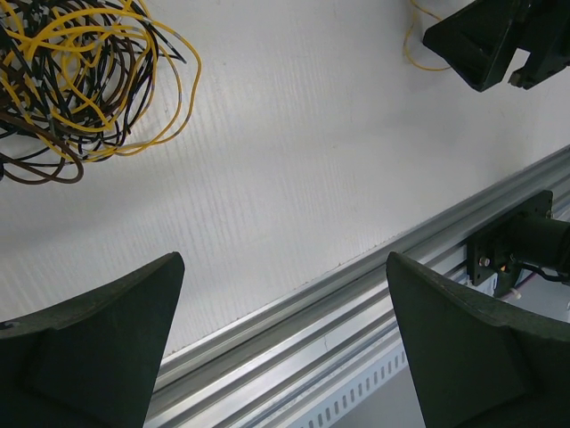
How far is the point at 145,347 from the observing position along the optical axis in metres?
0.11

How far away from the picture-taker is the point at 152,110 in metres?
0.20

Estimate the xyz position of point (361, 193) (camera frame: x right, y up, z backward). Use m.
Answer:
(0.064, 0.023, -0.304)

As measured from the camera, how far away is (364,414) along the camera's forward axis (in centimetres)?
38.6

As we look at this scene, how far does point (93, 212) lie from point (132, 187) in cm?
2.5

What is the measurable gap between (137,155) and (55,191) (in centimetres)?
4.5

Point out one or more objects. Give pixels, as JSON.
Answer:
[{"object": "cables", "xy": [79, 76]}]

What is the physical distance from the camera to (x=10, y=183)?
170 millimetres

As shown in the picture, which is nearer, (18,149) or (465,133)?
(18,149)

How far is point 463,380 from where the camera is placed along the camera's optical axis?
0.09m

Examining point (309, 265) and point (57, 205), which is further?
point (309, 265)

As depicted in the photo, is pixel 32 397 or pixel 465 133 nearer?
pixel 32 397

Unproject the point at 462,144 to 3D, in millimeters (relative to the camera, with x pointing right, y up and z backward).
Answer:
(187, 81, -370)

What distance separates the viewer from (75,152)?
0.17 metres

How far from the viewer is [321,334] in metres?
0.32

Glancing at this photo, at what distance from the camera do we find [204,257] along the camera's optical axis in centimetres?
23.6

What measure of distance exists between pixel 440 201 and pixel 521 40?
17.2cm

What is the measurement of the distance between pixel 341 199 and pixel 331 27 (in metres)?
0.13
